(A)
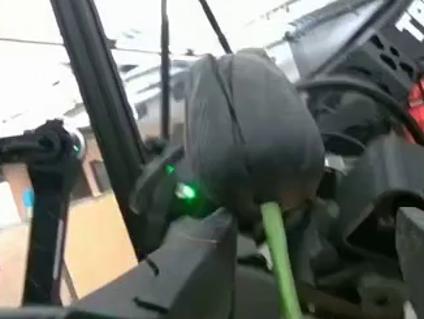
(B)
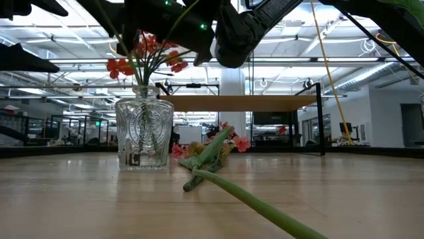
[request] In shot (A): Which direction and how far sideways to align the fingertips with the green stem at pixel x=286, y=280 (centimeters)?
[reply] Left 0.8 centimetres
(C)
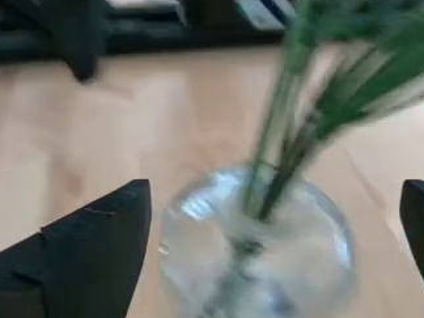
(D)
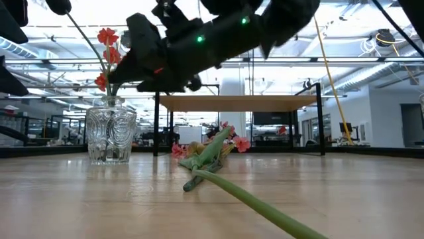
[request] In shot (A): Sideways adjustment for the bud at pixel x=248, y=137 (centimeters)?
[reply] Left 1.7 centimetres
